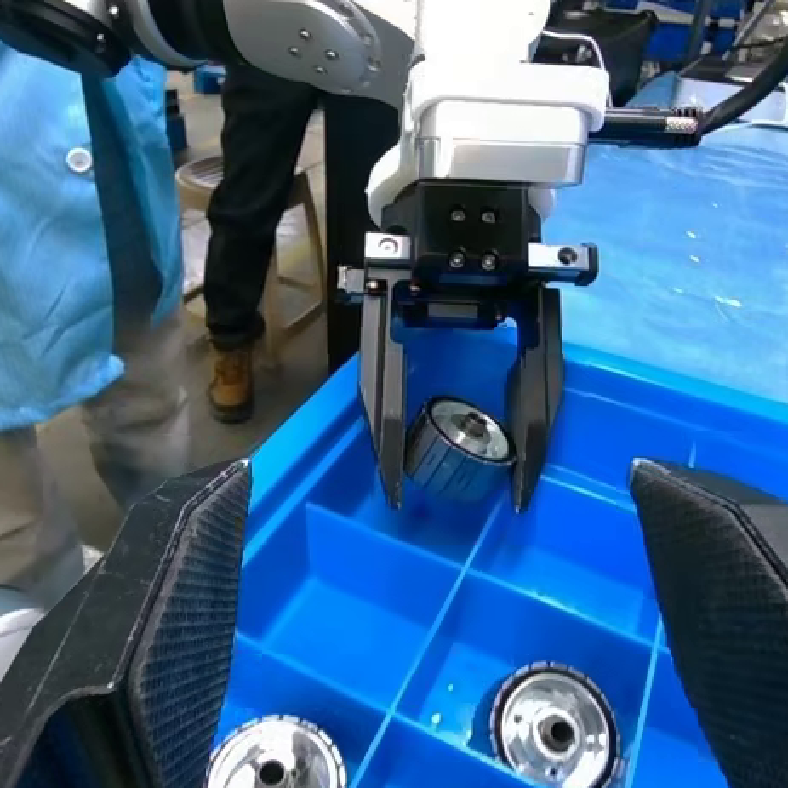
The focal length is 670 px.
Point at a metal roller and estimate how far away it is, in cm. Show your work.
Pixel: (460, 451)
Edge pixels: (413, 426), (504, 479)
Span in the image = sqrt((504 - 413)^2 + (479 - 426)^2) = 105 px
Real span ≈ 3.5 cm
Depth = focal length * real span / span in the image = 670 * 3.5 / 105 = 22.3 cm
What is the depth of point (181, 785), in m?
0.070
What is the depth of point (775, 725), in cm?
6.7
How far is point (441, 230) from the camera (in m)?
0.213
